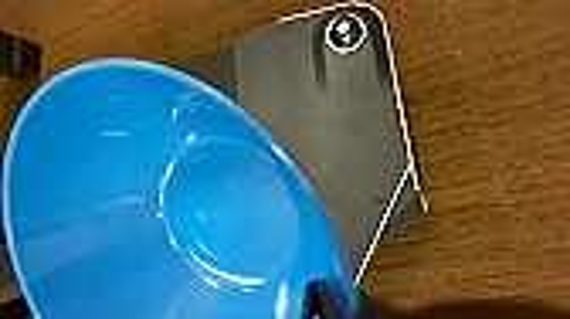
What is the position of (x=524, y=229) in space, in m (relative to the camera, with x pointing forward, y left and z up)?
(0.581, -0.455, -0.132)

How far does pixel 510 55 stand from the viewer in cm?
57.6

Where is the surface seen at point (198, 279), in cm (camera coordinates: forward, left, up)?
(18.7, 5.2, -7.4)

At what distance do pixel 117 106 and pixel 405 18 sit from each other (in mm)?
586

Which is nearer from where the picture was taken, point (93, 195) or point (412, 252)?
point (93, 195)

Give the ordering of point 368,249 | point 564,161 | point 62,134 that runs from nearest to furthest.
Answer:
1. point 62,134
2. point 368,249
3. point 564,161

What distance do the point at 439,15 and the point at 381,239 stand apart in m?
0.449

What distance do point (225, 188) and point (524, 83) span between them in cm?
65.7

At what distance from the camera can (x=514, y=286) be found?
612 millimetres

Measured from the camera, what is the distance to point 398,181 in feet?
1.289

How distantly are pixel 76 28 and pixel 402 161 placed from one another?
98.5 cm

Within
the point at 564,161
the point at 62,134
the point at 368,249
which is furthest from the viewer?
the point at 564,161

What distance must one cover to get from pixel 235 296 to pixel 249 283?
1.1 cm

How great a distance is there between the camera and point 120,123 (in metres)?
0.170

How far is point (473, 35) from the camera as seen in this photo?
1.879ft

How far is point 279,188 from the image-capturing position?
158 millimetres

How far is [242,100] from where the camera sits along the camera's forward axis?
489 mm

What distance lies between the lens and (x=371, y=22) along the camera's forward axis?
43.0 cm

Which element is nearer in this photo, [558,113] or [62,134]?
[62,134]

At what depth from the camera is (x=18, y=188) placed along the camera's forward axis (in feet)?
0.517

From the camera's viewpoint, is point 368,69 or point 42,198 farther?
point 368,69

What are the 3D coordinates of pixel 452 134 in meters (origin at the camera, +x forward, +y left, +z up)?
(0.556, -0.306, 0.046)

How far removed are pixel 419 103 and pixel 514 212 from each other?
0.884ft
